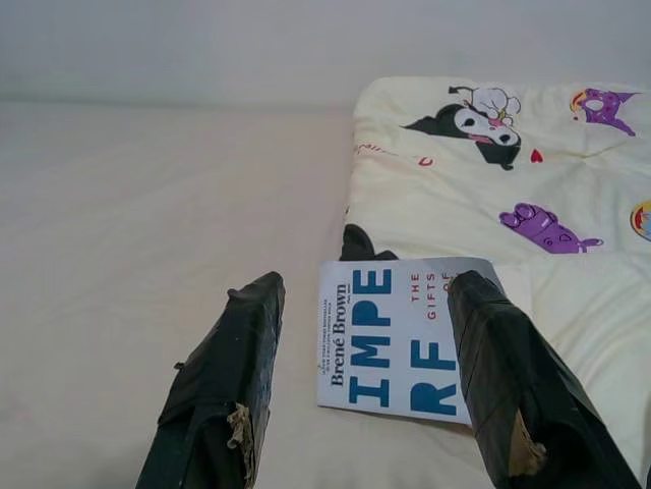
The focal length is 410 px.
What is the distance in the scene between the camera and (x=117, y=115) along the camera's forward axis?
94.8 centimetres

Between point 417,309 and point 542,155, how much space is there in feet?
1.35

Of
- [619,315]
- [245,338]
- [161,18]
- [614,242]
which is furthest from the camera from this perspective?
[161,18]

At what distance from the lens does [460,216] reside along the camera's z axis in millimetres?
521

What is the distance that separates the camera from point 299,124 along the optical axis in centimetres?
85.9

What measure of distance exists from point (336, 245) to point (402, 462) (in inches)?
11.35

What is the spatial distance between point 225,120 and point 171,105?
0.18 meters

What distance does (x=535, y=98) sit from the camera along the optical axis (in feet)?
2.46

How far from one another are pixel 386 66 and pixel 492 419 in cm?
85.9

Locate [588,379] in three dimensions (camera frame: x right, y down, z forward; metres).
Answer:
(0.201, 0.107, 0.314)

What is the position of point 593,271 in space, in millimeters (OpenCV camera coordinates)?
(248, 30, 381)

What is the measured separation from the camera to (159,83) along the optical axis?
0.95m

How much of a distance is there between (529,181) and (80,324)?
0.62 metres

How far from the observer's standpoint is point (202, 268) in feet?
1.82

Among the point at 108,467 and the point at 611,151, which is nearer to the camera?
the point at 108,467

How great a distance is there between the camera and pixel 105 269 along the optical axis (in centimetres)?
56.5

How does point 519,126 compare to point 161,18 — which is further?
point 161,18

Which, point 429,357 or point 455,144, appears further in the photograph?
point 455,144

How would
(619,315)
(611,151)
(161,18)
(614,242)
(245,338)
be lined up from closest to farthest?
(245,338)
(619,315)
(614,242)
(611,151)
(161,18)

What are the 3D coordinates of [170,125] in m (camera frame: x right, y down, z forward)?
(-0.336, -0.245, 0.892)

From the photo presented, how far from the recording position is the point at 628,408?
293 millimetres

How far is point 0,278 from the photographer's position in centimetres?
56.4

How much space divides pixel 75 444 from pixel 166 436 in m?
0.43
